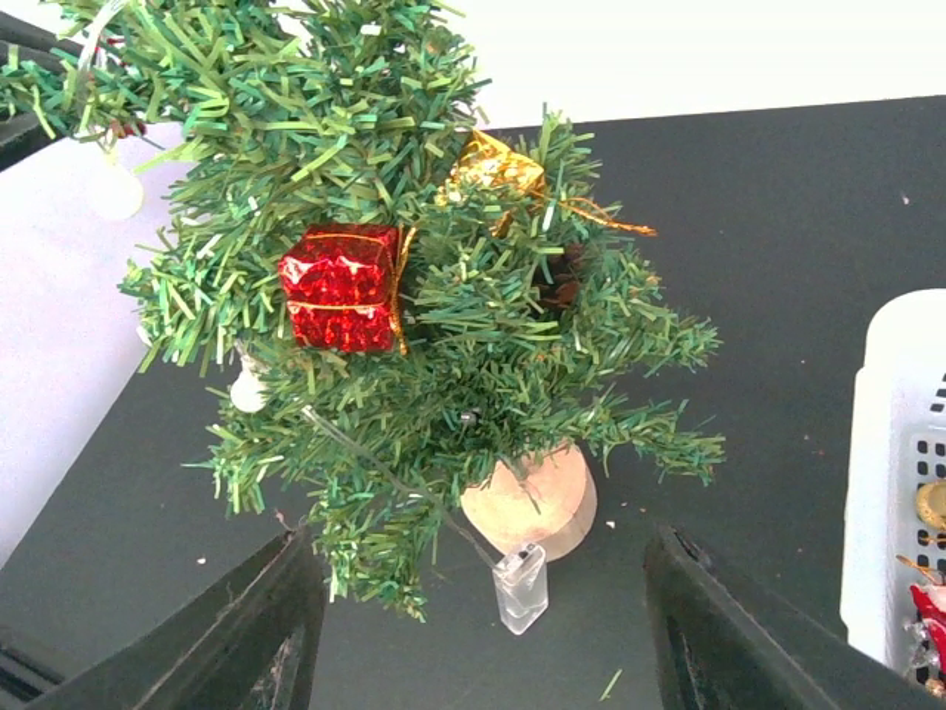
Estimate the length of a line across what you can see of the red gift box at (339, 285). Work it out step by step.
Physical span ≈ 4.2 cm
Edges: (339, 225), (339, 351)
Apparent span = 351 - 225 = 126 px
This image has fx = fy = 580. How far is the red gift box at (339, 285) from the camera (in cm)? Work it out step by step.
Depth = focal length × physical span / apparent span = 580 × 4.2 / 126 = 19.3 cm
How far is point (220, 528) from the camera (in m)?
0.54
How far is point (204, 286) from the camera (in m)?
0.20
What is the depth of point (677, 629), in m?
0.08
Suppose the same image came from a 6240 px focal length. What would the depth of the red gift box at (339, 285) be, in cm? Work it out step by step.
Depth = focal length × physical span / apparent span = 6240 × 4.2 / 126 = 208.0 cm
